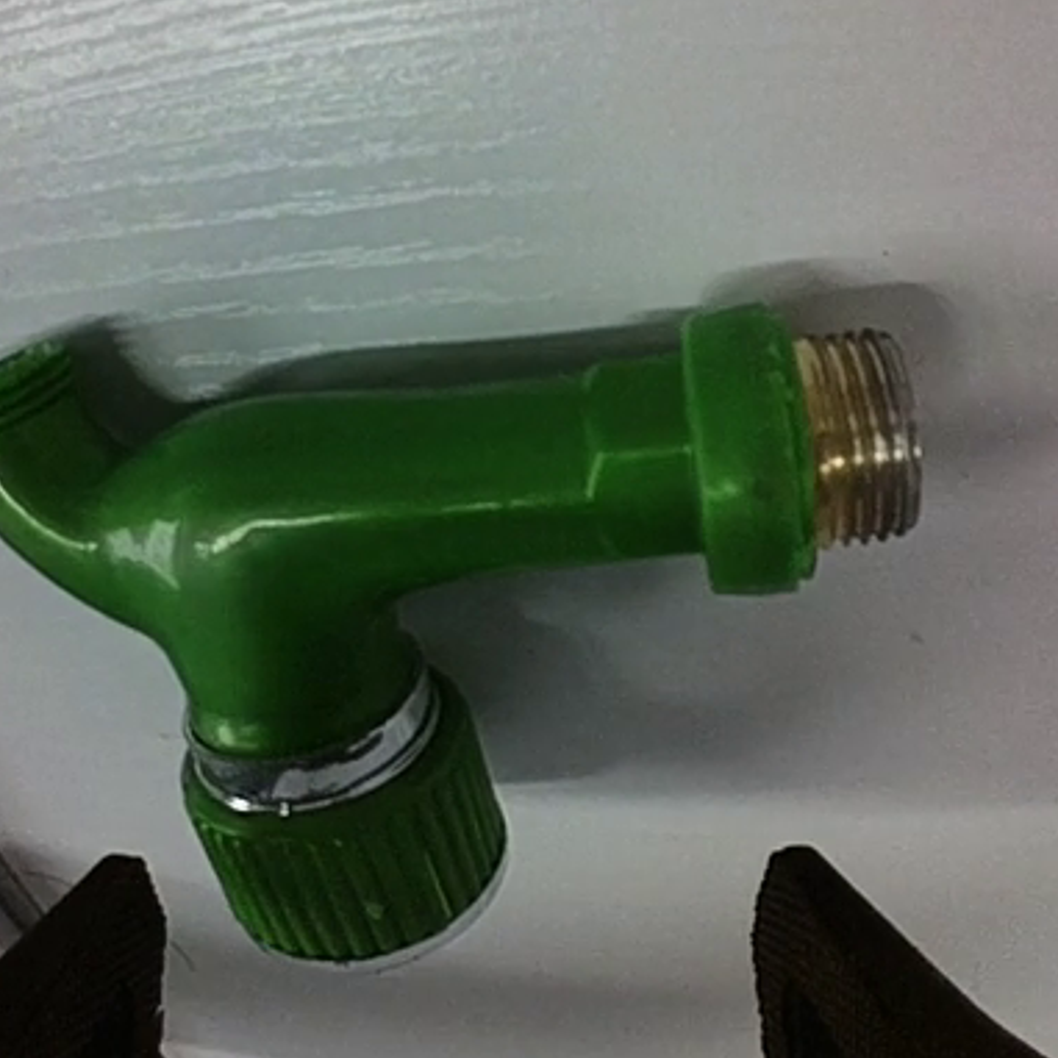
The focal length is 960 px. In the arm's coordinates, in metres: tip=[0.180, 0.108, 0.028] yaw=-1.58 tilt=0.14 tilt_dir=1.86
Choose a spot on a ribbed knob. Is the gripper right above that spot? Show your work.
Ribbed knob: at (348, 828)
Where the gripper would land: (493, 812)
Error right in the picture ≈ -0.014 m
Error up in the picture ≈ 0.006 m
Picture right, in the arm's axes = (cos(yaw), sin(yaw)) = (cos(-1.58), sin(-1.58)) = (-0.009, -1.000)
Picture up, in the arm's axes = (-sin(yaw), cos(yaw)) = (1.000, -0.009)
Move = error right · picture right + error up · picture up = -0.014 · (-0.009, -1.000) + 0.006 · (1.000, -0.009) = (0.006, 0.014) m
Target = tip + move = (0.180, 0.108) + (0.006, 0.014) = (0.186, 0.122) m
Length of the move = √(0.006² + 0.014²) = 0.015 m
Lined up (within 0.02 m)? 0.015 < 0.02, so yes
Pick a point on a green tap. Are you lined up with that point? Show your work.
Green tap: at (398, 506)
Where the gripper would land: (493, 812)
Error right in the picture ≈ -0.009 m
Error up in the picture ≈ 0.043 m
Picture right, in the arm's axes = (cos(yaw), sin(yaw)) = (cos(-1.58), sin(-1.58)) = (-0.009, -1.000)
Picture up, in the arm's axes = (-sin(yaw), cos(yaw)) = (1.000, -0.009)
Move = error right · picture right + error up · picture up = -0.009 · (-0.009, -1.000) + 0.043 · (1.000, -0.009) = (0.043, 0.009) m
Target = tip + move = (0.180, 0.108) + (0.043, 0.009) = (0.223, 0.117) m
Length of the move = √(0.043² + 0.009²) = 0.044 m
Lined up (within 0.02 m)? 0.044 ≥ 0.02, so no
